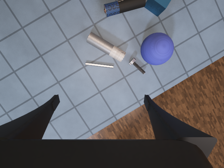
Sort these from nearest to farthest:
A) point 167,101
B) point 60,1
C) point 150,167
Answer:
point 150,167, point 60,1, point 167,101

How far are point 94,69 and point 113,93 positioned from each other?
0.178 feet

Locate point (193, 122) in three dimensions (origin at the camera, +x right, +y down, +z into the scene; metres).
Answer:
(0.573, 0.271, 0.915)

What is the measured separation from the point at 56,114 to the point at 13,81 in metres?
0.089

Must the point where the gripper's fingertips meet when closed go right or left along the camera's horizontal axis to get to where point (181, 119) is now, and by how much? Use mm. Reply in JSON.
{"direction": "right", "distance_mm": 497}

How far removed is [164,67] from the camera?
235mm

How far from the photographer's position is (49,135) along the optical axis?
0.232 meters

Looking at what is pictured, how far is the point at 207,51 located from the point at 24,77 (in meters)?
0.326

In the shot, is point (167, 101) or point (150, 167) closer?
point (150, 167)

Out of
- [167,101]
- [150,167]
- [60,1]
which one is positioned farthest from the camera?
[167,101]

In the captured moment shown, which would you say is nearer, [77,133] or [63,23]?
[63,23]

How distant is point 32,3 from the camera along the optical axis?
0.207 meters

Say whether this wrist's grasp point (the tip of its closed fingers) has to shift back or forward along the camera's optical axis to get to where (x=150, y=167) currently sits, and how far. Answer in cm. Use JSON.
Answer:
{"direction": "back", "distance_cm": 8.6}

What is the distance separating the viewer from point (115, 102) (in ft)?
0.771

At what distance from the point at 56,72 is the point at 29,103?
0.071m

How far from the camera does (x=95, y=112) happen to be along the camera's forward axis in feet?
0.768

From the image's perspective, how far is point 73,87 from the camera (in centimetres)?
22.6

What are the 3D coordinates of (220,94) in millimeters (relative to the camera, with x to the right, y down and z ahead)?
(757, 70, 907)

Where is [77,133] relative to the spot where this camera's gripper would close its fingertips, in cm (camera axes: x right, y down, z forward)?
(-5.2, 7.6, 10.3)

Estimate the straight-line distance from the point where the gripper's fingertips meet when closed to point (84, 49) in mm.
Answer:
120

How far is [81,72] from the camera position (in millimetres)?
225

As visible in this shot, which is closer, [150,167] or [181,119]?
[150,167]

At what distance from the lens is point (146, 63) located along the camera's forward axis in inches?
9.11

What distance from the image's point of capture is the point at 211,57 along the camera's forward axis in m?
0.239

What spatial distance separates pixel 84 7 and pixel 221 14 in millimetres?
243

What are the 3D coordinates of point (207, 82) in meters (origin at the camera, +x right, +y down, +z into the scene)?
(0.659, -0.008, 0.891)

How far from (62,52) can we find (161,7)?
0.173 metres
